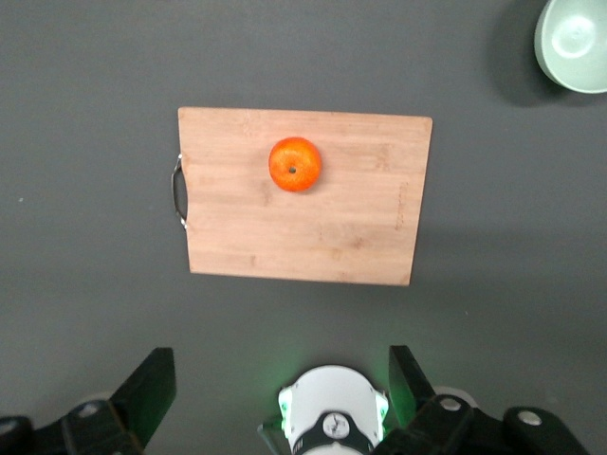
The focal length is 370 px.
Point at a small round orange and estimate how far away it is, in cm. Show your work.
Position in the image: (296, 163)
Edges: (294, 136), (294, 191)
Apparent size = 191 - 136 = 55 px
Real size: about 6.6 cm
Distance from the camera = focal length * real size / apparent size = 370 * 6.6 / 55 = 44.4 cm
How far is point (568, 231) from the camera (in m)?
0.52
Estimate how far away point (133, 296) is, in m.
0.59
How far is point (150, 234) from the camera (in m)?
0.55
